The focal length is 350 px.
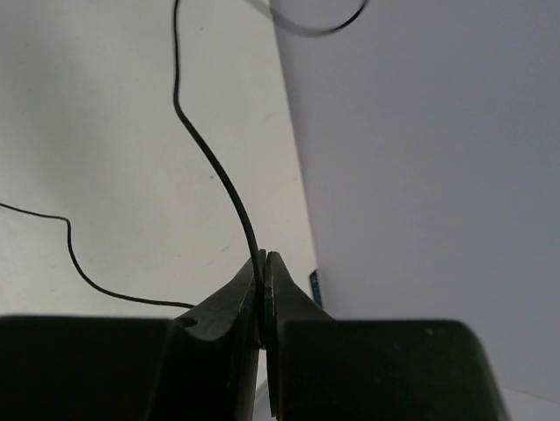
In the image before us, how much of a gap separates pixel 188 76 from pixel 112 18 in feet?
0.359

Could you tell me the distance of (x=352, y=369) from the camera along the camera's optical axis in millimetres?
31

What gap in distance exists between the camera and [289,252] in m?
0.669

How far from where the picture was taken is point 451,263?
575 mm

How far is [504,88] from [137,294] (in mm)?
536

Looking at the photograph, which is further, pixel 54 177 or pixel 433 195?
pixel 433 195

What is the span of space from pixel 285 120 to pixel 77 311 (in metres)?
0.448

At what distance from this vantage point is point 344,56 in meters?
0.554

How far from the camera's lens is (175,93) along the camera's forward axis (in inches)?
17.78

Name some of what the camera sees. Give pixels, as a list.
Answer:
- cord (212,162)

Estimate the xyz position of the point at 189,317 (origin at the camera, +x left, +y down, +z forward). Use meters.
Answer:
(0.020, 0.024, 0.076)

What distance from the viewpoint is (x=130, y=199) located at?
0.413m

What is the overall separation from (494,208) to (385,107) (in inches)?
8.72

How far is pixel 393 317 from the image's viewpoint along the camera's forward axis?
0.690 meters

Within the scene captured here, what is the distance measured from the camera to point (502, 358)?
0.582m

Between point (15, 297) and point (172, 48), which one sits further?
point (172, 48)

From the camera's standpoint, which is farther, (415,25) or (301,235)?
(301,235)

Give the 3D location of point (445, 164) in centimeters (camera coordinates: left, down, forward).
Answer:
(-25.1, -7.0, 52.2)
